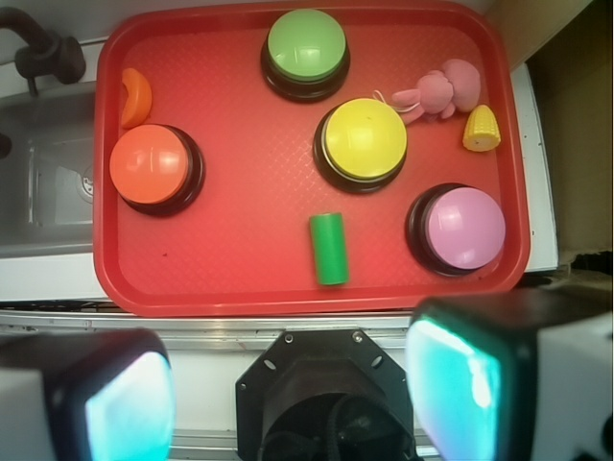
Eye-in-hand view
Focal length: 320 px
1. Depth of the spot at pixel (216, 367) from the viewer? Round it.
That's 11 inches.
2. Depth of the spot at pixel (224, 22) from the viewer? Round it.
That's 12 inches.
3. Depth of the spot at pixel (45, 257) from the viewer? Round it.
That's 11 inches.
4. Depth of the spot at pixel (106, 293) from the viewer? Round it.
That's 11 inches.
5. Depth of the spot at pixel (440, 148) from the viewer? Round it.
That's 12 inches.
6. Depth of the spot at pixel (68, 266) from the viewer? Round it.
That's 11 inches.
